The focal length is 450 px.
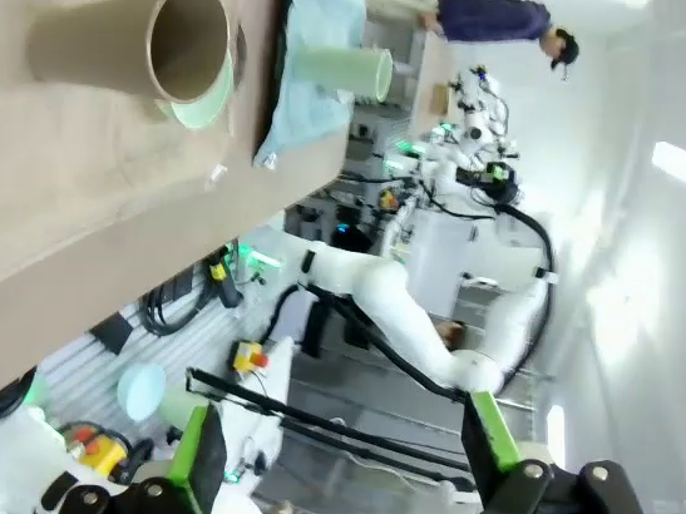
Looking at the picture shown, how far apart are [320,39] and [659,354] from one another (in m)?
3.017

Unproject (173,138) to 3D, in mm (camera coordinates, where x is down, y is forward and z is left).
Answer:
(-142, 507, 202)

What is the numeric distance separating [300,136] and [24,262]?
578 mm

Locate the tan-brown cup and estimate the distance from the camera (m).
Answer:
(137, 44), 0.232 m

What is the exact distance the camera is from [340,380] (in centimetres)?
397.3

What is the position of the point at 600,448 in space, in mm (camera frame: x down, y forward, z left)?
(1478, 2929, -2005)

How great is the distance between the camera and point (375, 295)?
1033 millimetres

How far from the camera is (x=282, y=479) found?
310.7 centimetres

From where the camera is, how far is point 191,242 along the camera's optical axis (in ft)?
2.064

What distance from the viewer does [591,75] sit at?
154.80 inches

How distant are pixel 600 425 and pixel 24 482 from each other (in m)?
3.751

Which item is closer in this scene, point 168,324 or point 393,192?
point 168,324

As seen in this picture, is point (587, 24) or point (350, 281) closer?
point (350, 281)

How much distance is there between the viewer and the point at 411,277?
2641 mm

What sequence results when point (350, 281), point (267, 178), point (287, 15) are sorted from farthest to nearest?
point (350, 281) → point (267, 178) → point (287, 15)

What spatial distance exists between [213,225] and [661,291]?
323.3 centimetres

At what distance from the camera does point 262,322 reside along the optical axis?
4.458 ft

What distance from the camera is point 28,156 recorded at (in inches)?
12.65
